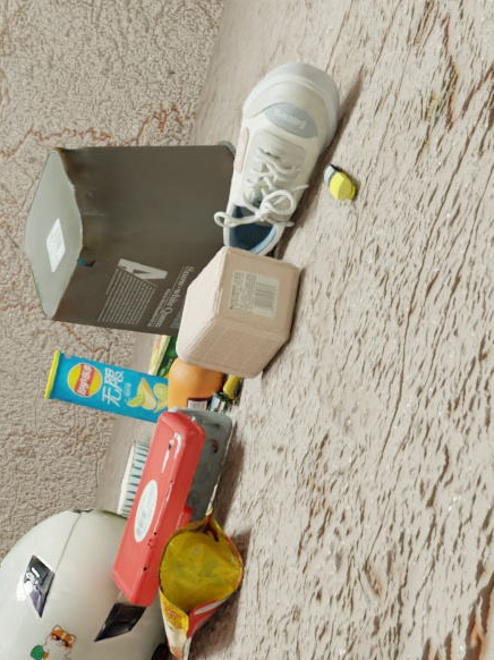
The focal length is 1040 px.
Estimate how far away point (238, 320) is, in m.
0.943
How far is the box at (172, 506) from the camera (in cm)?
109.3
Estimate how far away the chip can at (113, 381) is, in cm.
149.5
